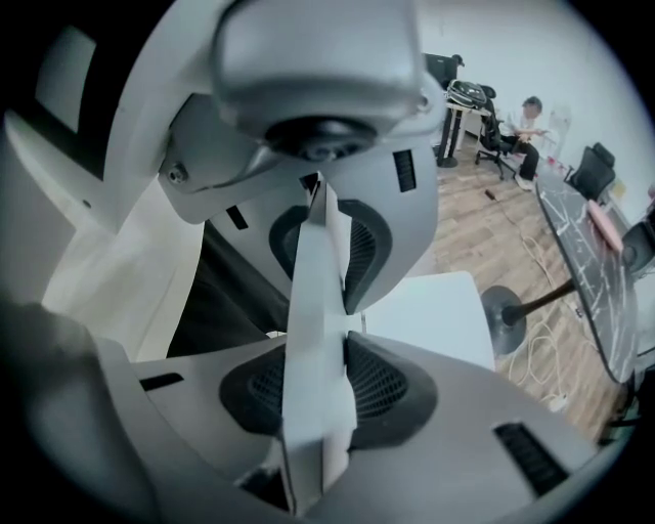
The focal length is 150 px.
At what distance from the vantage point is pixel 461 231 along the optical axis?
97.8cm

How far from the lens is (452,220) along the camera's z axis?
1.045 m

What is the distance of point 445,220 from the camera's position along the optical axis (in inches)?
41.69

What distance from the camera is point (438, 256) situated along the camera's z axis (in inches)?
36.71

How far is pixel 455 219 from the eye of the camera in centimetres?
104.2

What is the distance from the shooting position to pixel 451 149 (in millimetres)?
1425

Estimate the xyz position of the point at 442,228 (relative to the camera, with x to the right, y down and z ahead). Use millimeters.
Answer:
(866, -242, 1031)

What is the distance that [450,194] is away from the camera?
1187 millimetres

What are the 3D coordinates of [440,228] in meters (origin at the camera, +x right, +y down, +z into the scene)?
(0.848, -0.242, 1.033)

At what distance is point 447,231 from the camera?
100.7 cm

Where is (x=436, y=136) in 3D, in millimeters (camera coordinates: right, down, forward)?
(1240, -1442, 1305)

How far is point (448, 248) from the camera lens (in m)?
0.942
